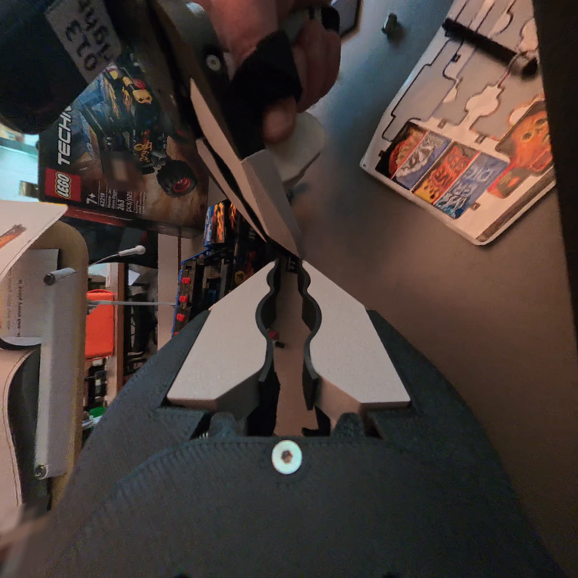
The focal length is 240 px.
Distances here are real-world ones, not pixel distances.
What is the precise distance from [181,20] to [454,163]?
0.476 feet

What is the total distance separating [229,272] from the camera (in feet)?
0.698

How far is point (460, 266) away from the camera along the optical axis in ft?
0.435

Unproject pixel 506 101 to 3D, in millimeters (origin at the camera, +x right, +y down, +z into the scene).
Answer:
(108, -93, 120)

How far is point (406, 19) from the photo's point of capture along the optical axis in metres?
0.158

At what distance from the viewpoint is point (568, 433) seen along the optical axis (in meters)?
0.102

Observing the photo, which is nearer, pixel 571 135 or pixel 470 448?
pixel 470 448

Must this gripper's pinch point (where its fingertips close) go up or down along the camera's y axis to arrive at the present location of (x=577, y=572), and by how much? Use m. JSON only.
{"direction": "down", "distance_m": 0.131}

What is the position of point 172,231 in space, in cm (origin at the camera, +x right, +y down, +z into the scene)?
(-18.7, -9.3, 39.0)

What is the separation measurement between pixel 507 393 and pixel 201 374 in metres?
0.141

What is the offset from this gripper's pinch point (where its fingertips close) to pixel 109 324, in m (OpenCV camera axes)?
(-1.118, 0.239, 1.356)

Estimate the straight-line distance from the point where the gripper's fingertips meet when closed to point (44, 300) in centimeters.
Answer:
27.5

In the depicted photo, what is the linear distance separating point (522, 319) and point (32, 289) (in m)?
0.421

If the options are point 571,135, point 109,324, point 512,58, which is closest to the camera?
point 571,135

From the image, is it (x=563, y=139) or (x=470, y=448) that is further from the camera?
(x=563, y=139)

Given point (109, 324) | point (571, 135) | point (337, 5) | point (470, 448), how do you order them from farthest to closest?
point (109, 324) → point (337, 5) → point (571, 135) → point (470, 448)

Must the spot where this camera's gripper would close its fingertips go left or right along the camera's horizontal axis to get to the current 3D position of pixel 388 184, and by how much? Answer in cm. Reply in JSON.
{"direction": "right", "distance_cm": 6.6}

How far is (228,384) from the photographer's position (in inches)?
2.65

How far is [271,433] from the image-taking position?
0.238m

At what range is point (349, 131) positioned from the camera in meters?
0.189

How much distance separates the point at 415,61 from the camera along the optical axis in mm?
154

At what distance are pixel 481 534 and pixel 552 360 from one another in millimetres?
107

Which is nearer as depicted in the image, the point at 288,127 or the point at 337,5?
the point at 288,127

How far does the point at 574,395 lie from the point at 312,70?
20.9 cm

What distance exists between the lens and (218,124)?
0.116 meters

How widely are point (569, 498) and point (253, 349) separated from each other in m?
0.147

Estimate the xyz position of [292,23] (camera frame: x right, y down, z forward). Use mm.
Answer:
(2, -148, 134)
